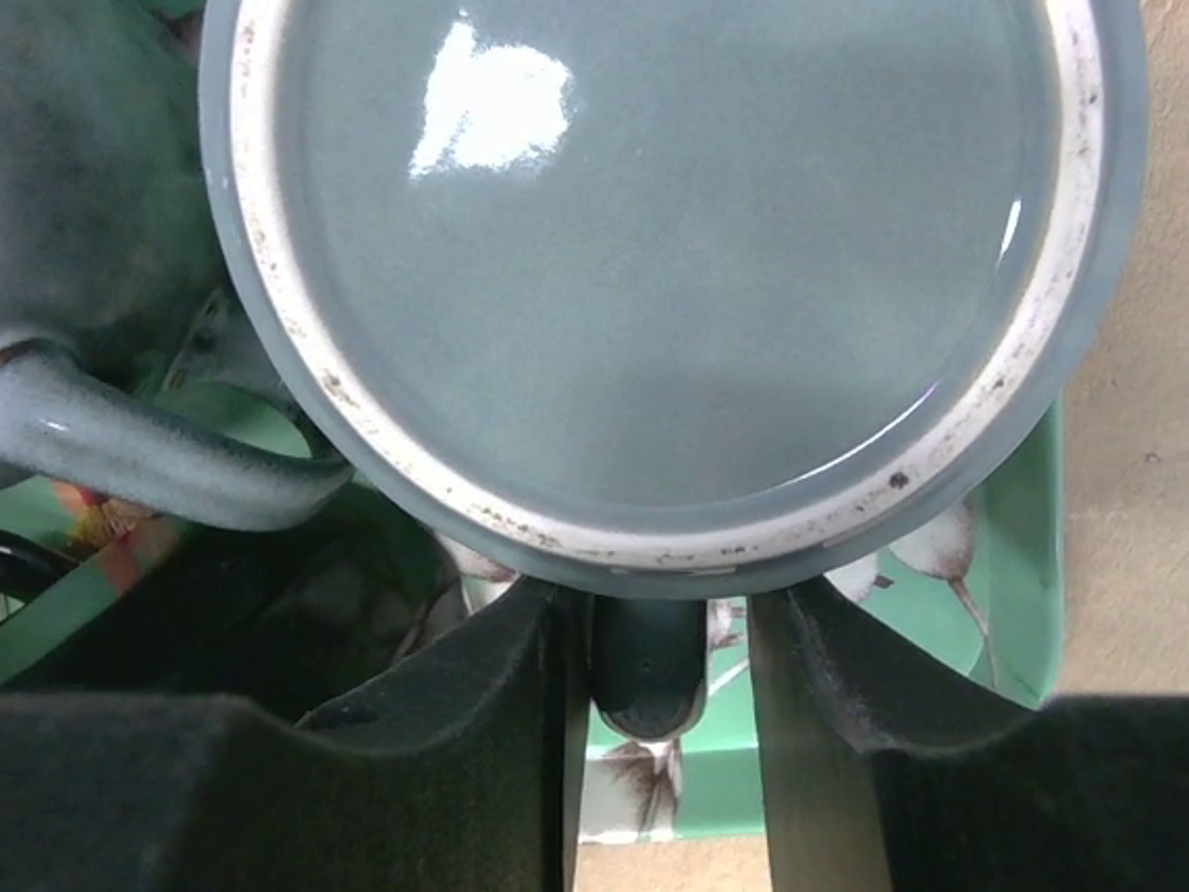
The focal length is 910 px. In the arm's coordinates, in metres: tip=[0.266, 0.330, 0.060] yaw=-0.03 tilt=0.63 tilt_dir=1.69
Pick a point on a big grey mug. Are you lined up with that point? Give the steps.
Big grey mug: pixel (7, 269)
Where the gripper would land, going straight down: (672, 541)
Error right in the picture ≈ -0.083 m
Error up in the picture ≈ 0.047 m
Picture right, in the arm's axes = (cos(yaw), sin(yaw)) = (cos(-0.03), sin(-0.03)) = (1.000, -0.030)
Picture up, in the arm's axes = (-sin(yaw), cos(yaw)) = (0.030, 1.000)
Move = error right × picture right + error up × picture up = -0.083 × (1.000, -0.030) + 0.047 × (0.030, 1.000) = (-0.082, 0.049) m
Goal = tip + move = (0.266, 0.330) + (-0.082, 0.049) = (0.184, 0.379) m
Distance to move = √((-0.082)² + 0.049²) = 0.096 m
Lined up (within 0.02 m)? 0.096 ≥ 0.02, so no
